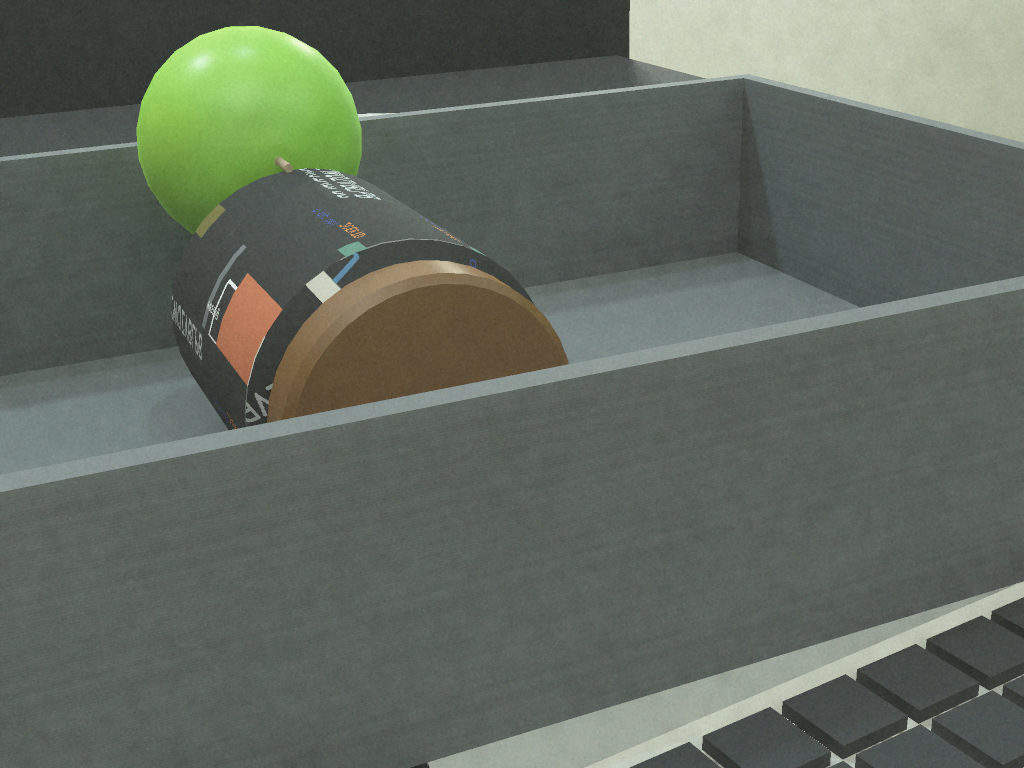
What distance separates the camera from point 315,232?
1.092 ft

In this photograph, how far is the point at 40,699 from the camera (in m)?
0.23

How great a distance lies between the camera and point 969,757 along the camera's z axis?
23.9 centimetres

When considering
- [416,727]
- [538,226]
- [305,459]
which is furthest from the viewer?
[538,226]

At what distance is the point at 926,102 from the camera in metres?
2.88

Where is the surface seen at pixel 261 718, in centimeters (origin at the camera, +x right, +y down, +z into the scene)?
(-4.6, 6.1, 24.9)

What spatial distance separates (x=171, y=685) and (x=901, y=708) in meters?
0.13

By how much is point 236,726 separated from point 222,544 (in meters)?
0.04

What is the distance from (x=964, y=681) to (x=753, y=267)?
0.31 metres

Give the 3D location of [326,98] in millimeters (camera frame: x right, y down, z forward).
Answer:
(-54, -83, 399)

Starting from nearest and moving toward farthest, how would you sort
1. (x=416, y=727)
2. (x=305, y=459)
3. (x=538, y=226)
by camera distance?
(x=305, y=459) → (x=416, y=727) → (x=538, y=226)

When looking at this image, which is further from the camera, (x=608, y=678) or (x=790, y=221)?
(x=790, y=221)

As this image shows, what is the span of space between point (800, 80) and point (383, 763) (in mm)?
2713

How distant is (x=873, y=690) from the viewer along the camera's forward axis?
0.26 m

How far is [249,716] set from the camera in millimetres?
248

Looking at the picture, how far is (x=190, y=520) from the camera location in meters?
0.23

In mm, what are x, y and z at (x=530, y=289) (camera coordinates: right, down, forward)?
(7, -37, 532)

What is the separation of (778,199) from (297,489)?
0.34 metres

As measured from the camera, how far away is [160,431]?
16.31 inches

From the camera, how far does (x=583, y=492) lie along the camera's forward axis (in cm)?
26.2

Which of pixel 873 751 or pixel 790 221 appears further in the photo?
pixel 790 221

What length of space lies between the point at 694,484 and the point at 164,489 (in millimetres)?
105

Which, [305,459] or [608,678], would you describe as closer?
[305,459]
